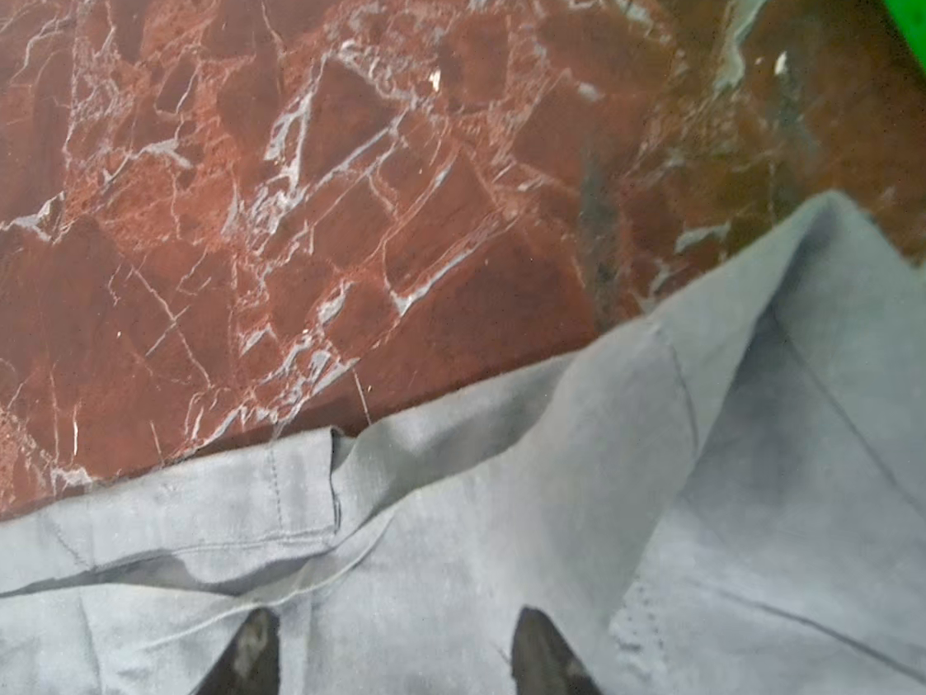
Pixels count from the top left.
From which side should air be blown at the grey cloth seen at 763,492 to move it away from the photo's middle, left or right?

left

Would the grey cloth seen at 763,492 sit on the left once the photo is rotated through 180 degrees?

yes

